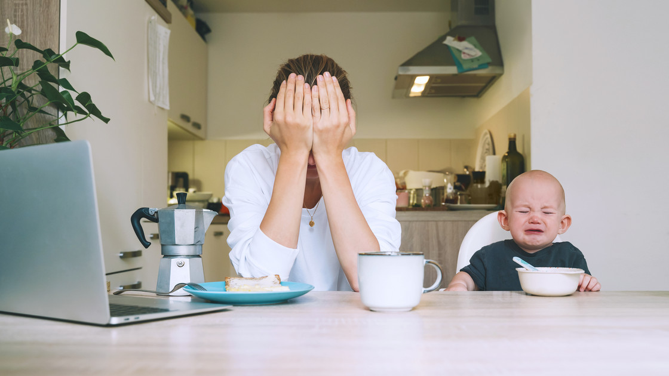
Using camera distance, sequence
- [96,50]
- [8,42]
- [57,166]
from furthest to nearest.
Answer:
[96,50]
[8,42]
[57,166]

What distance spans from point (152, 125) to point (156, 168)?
0.21 m

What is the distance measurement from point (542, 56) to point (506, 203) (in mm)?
1259

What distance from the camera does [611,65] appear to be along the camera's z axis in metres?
2.26

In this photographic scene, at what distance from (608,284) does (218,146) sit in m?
2.84

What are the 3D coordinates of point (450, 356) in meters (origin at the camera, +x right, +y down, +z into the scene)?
(0.10, 0.15, 0.45)

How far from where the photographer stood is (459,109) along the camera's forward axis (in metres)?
3.88

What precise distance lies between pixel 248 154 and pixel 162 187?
1372mm

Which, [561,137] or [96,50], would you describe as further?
[561,137]

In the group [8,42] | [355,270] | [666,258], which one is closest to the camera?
[355,270]

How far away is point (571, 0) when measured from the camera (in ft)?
7.47

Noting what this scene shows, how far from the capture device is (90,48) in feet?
5.92

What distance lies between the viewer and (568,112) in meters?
2.28

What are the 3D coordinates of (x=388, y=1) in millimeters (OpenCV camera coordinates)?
(402, -1388, 3748)

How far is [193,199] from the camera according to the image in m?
3.55

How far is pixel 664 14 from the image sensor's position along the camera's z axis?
223cm

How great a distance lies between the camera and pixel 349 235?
1032mm

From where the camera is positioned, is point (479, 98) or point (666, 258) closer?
point (666, 258)

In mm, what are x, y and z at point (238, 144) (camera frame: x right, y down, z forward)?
(-759, -341, 3963)

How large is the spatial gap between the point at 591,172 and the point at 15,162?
2.25 metres

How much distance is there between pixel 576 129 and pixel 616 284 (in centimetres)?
71

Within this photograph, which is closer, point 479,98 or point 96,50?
point 96,50

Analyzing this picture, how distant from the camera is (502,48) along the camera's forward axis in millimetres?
2924
